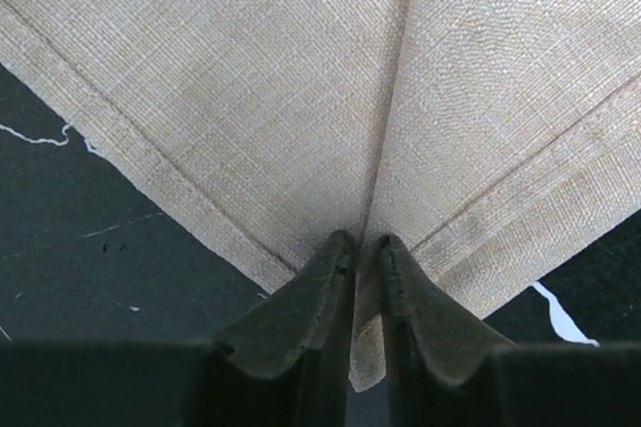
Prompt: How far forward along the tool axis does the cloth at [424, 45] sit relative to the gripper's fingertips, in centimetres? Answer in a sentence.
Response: Counting only the direction the gripper points, the cloth at [424, 45] is ahead of the jaw tips by 2.1 centimetres.

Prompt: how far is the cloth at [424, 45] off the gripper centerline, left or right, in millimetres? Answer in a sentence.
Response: Relative to the jaws, the side-to-side position of the cloth at [424, 45] is 14 millimetres to the right.

